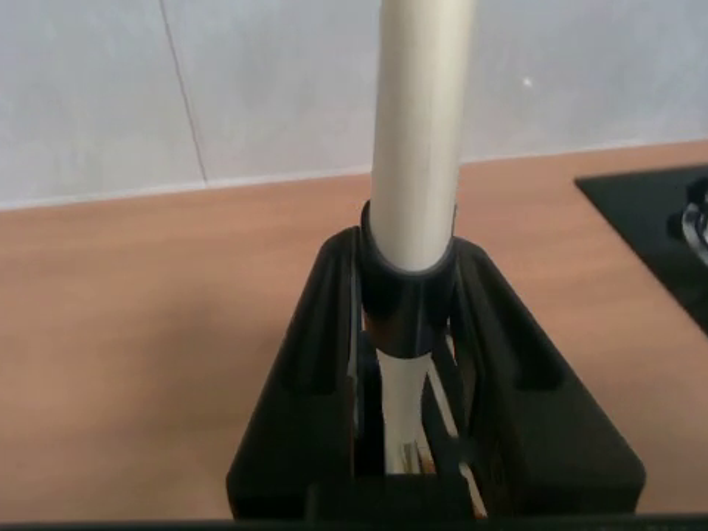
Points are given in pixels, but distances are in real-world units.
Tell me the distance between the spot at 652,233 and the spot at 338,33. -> 17.5 inches
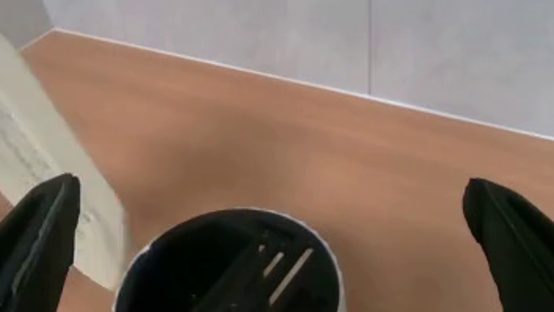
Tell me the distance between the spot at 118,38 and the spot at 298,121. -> 19.0 inches
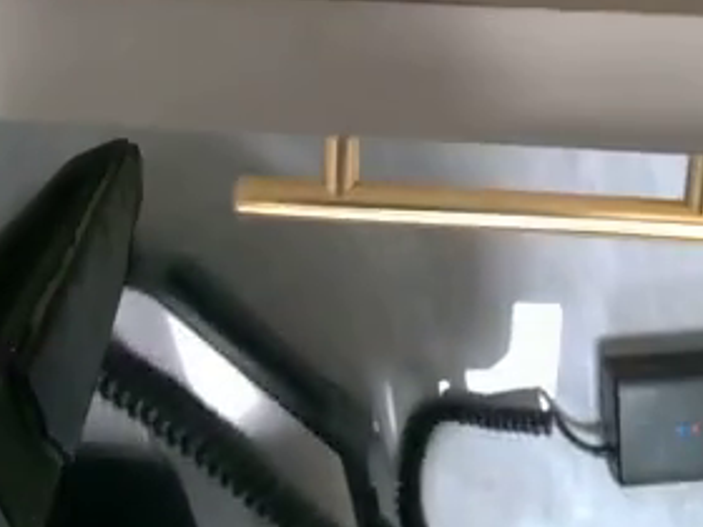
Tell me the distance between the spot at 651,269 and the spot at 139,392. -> 17.9 inches
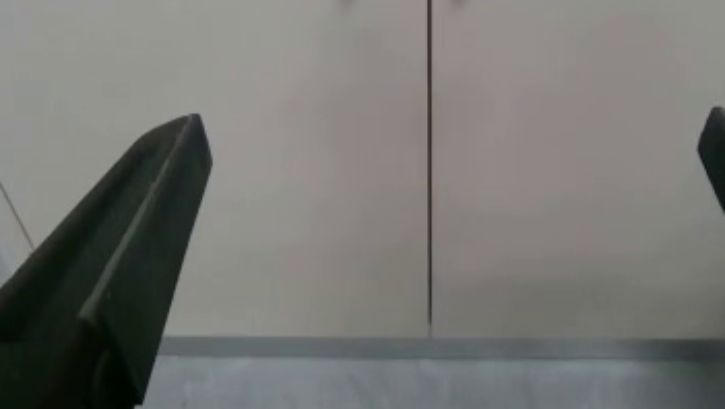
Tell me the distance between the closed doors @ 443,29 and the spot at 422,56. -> 1.1 inches
